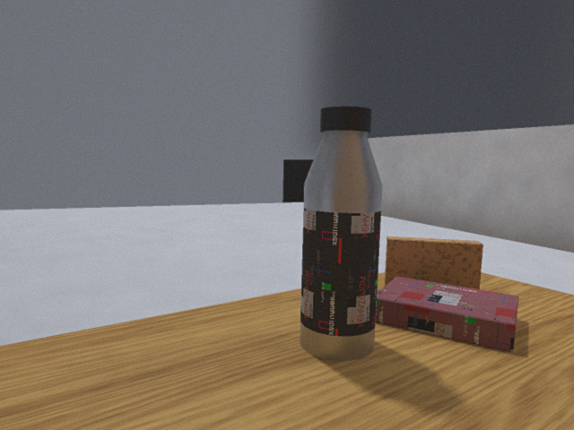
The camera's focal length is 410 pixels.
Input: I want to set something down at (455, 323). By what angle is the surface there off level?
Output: 90 deg
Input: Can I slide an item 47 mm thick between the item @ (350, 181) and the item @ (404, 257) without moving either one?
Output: yes
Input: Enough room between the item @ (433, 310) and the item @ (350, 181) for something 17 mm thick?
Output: yes
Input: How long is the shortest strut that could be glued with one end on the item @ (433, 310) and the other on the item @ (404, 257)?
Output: 8 mm
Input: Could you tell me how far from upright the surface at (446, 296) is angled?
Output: 90 deg
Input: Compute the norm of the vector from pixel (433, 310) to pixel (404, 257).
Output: 89 mm
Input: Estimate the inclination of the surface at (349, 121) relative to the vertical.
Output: 0 deg
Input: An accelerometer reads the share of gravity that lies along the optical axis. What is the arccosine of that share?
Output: 83 deg
